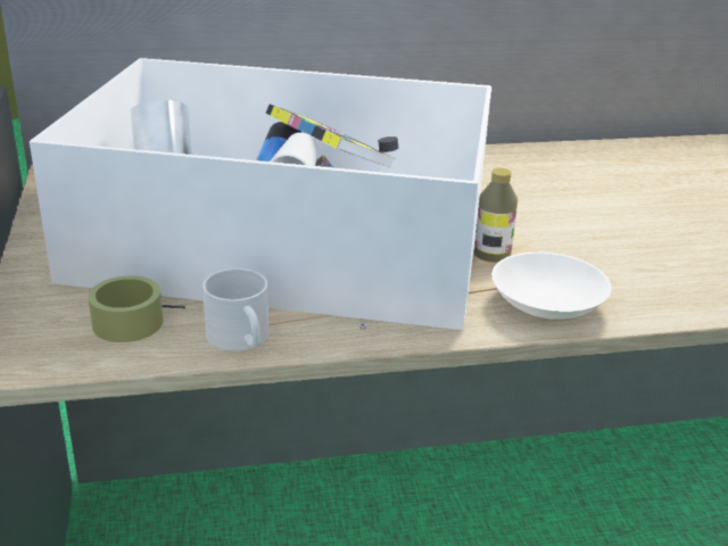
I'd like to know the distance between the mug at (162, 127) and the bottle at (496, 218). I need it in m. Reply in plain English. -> The segment joining the mug at (162, 127) and the bottle at (496, 218) has a length of 0.53 m.
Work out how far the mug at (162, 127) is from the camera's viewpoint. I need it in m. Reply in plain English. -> The mug at (162, 127) is at a depth of 1.40 m.
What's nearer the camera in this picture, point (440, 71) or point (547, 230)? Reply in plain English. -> Depth-wise, of point (440, 71) and point (547, 230), the nearer is point (547, 230).
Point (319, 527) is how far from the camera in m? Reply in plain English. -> The camera is separated from point (319, 527) by 2.03 m.
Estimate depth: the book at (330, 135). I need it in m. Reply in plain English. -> The z-distance from the camera to the book at (330, 135) is 1.35 m.
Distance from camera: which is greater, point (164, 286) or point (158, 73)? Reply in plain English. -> When point (164, 286) and point (158, 73) are compared by camera distance, the farther is point (158, 73).
